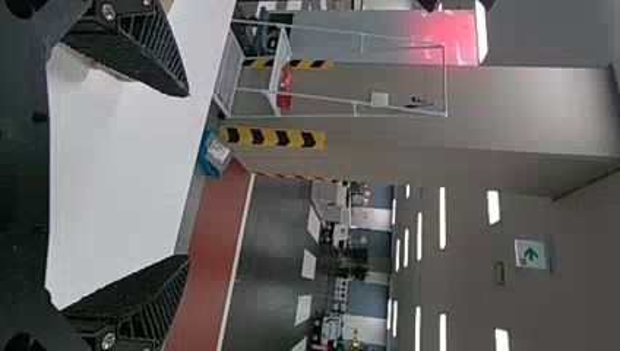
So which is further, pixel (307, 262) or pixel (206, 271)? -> pixel (307, 262)
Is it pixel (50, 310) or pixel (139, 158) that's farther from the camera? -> pixel (139, 158)
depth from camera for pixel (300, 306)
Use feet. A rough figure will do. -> 21ft
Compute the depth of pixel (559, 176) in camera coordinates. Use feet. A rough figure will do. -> 7ft
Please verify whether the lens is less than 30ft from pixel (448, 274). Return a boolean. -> true
